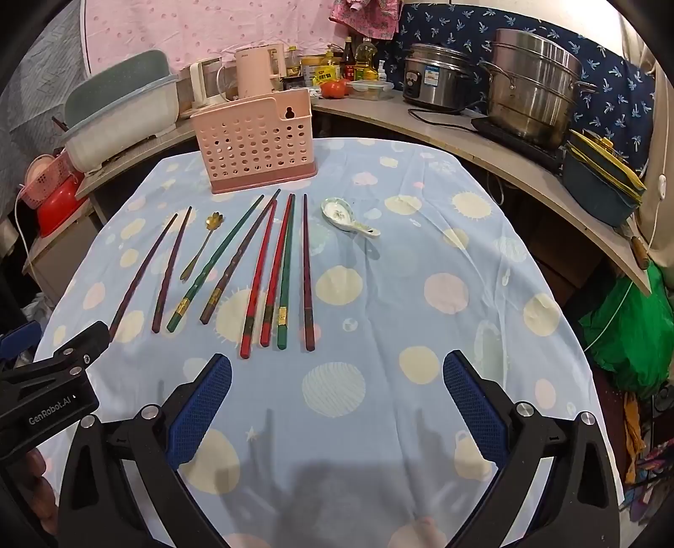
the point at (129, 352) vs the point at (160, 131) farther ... point at (160, 131)
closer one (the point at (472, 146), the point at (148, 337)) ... point at (148, 337)
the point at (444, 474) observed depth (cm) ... 14
